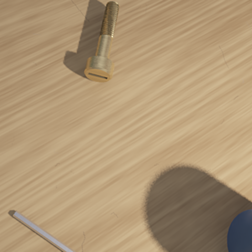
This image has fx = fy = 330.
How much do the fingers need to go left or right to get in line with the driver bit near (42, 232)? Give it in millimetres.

Left: 53 mm

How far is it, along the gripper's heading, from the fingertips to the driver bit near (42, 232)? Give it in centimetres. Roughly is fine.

14 cm

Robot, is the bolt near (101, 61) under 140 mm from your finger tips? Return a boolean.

False

